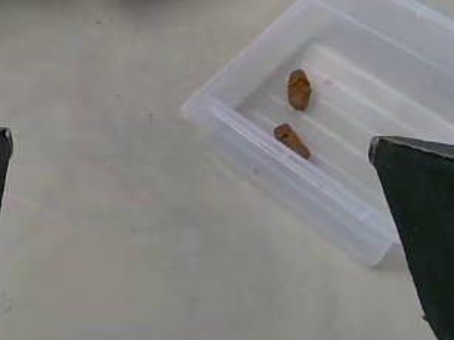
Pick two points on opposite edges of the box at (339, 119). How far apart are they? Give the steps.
Real size: about 11.6 cm
Edge pixels: (277, 197), (428, 9)
Apparent size = sqrt((428 - 277)^2 + (197 - 9)^2) = 241 px
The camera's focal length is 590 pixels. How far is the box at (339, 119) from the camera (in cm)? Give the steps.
Depth = focal length * real size / apparent size = 590 * 11.6 / 241 = 28.4 cm
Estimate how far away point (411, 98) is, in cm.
28.0
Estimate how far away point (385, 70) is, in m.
0.290
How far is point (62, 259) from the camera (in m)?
0.252
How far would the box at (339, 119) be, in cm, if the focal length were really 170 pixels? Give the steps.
Depth = focal length * real size / apparent size = 170 * 11.6 / 241 = 8.2 cm
